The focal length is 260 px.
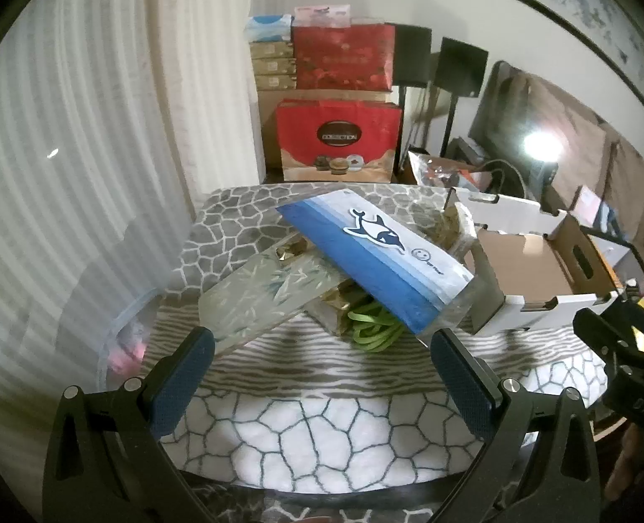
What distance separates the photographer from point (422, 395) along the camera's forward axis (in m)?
0.19

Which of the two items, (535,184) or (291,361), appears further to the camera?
(535,184)

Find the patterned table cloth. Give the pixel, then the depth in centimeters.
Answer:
(316, 430), 17.2 centimeters

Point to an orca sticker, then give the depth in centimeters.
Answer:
[377, 231], 23.1 centimeters

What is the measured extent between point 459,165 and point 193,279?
864 millimetres

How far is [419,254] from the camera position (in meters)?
0.21

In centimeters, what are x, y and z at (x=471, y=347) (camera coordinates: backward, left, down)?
(-21.4, -14.7, 8.5)

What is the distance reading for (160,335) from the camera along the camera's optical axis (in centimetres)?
22.7

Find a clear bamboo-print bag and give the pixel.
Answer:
(266, 304)

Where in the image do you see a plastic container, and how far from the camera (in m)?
[123,342], 0.398 m

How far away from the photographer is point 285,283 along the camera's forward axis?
21.8cm

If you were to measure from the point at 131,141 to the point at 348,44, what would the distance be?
0.58 meters

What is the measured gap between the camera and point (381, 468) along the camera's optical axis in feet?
0.48

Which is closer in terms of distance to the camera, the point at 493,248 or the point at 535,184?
the point at 493,248

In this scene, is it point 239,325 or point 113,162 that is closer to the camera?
point 239,325

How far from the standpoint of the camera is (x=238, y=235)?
326 mm

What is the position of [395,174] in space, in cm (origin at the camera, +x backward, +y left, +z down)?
(-83.1, -25.4, -30.2)

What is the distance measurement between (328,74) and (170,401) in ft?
2.48

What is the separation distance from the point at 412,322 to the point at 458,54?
3.238ft

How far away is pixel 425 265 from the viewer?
20.1cm

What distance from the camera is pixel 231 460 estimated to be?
5.92 inches
